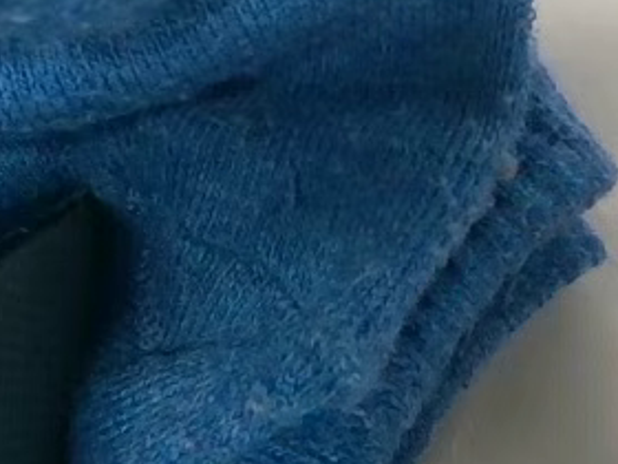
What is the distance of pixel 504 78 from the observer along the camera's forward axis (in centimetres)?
8.7

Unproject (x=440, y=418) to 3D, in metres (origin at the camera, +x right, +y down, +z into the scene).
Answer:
(0.014, 0.020, 0.098)

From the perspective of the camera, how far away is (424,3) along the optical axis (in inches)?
3.28

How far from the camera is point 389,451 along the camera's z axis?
94mm

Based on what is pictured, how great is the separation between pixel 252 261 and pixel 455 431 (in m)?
0.033

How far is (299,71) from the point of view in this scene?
87 mm

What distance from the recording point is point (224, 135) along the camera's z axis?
89 millimetres

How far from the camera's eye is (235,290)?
0.283 feet

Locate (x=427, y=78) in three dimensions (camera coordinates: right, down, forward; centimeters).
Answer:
(1.2, -1.6, 8.8)

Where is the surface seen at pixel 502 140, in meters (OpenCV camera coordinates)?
(0.020, -0.009, 0.088)

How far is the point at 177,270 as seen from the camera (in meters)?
0.090

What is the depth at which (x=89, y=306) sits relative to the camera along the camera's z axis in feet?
0.309

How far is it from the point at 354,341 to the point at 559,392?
1.29 inches

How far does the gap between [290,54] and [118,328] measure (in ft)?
0.111

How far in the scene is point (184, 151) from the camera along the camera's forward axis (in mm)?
90

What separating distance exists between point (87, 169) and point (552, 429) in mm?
59

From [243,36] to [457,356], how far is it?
43mm

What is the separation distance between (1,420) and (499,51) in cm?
5.7
